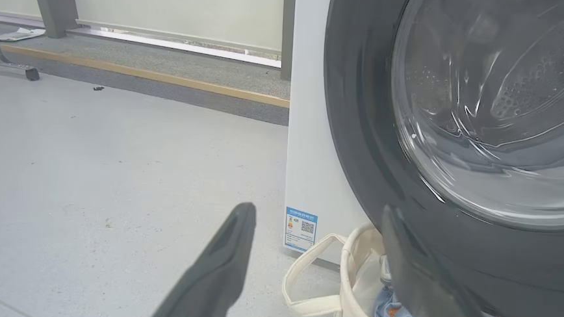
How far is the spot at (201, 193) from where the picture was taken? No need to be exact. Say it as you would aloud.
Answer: Three feet.
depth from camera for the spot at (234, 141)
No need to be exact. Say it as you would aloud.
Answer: Four feet.
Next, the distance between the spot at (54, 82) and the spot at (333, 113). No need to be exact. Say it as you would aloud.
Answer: Six feet.
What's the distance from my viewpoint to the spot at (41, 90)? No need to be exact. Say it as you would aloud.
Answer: Five feet.
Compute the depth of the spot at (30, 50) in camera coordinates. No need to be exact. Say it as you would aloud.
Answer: Six feet.
